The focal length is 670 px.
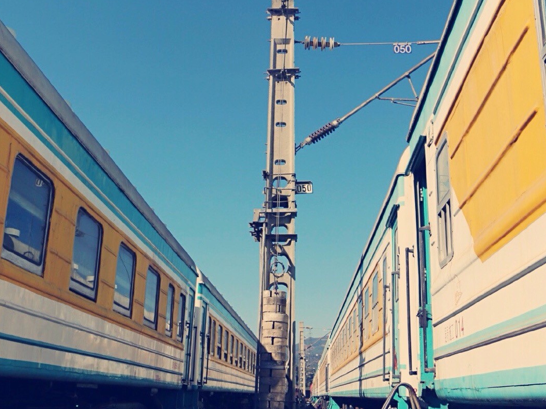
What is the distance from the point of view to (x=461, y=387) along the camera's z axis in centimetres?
373

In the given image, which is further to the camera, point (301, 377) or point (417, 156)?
point (301, 377)

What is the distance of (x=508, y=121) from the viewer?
295cm

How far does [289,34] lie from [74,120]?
975cm

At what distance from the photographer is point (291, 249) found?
41.9 ft

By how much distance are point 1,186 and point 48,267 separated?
3.20 feet

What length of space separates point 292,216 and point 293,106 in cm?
253

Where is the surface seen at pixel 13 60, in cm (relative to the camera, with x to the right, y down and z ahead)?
(-171, -95, 439)

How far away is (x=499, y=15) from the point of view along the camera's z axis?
3.13 m

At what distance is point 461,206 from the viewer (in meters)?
3.88

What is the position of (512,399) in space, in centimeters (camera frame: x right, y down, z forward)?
(103, 83, 292)

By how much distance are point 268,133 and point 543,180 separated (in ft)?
36.6

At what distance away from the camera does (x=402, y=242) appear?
5.83m

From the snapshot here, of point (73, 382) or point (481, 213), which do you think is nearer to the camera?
point (481, 213)

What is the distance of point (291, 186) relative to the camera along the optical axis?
13077 millimetres

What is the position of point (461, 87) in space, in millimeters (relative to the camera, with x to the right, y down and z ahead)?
(1113, -690, 3945)

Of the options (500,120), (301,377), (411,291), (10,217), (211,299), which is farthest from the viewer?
(301,377)

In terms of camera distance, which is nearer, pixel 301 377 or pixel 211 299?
pixel 211 299

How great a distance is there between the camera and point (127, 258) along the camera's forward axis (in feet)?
23.4

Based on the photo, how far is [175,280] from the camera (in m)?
9.64

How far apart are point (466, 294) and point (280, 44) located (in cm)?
1161

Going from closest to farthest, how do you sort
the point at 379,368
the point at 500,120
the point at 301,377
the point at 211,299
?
the point at 500,120 → the point at 379,368 → the point at 211,299 → the point at 301,377

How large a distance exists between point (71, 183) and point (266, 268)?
7221 mm
